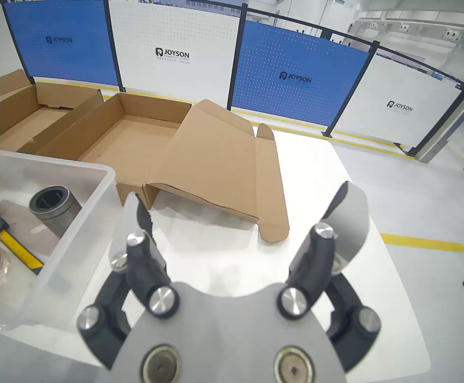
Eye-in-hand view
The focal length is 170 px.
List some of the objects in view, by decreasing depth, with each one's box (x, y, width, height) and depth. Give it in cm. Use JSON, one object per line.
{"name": "white partition panel", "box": [335, 55, 125, 92], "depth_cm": 197.3}
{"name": "blue partition panel", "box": [232, 21, 136, 104], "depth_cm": 196.7}
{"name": "white partition panel", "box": [109, 1, 130, 106], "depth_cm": 192.3}
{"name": "open cardboard box", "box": [37, 93, 252, 149], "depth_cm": 37.3}
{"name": "metal cylinder", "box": [29, 186, 53, 52], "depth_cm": 21.3}
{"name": "metal cylinder", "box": [274, 346, 41, 37], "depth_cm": 4.6}

